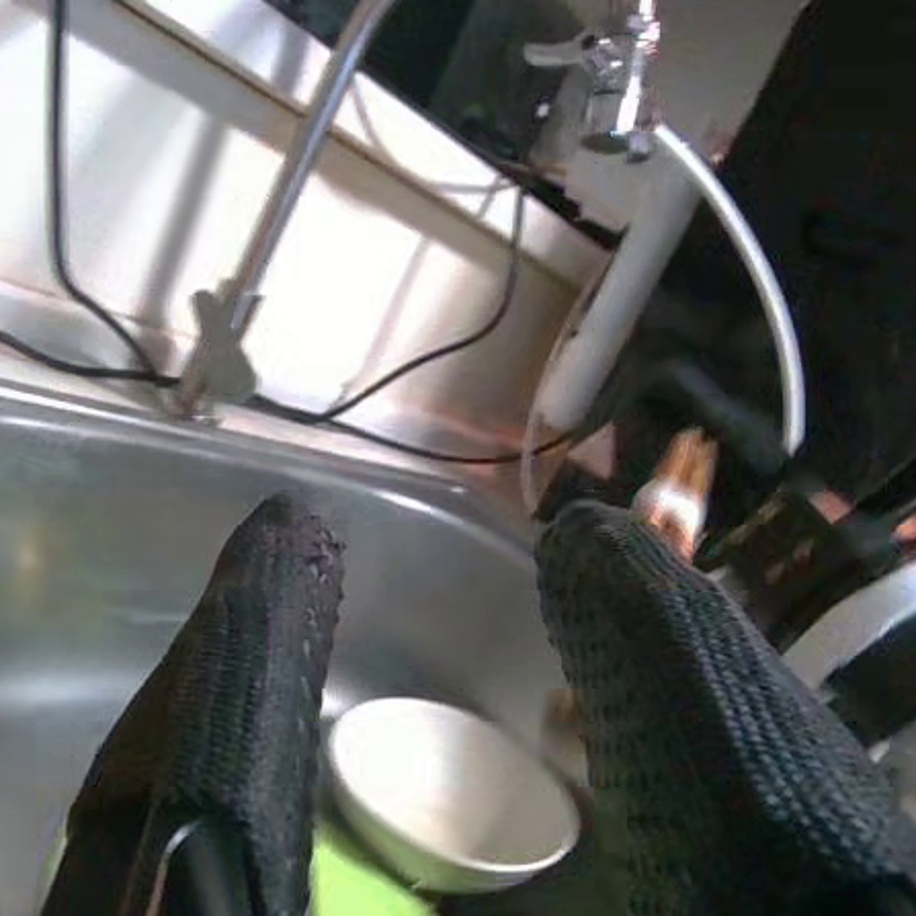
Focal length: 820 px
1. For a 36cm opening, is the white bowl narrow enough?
yep
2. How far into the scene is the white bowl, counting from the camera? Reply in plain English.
Depth: 56.2cm.
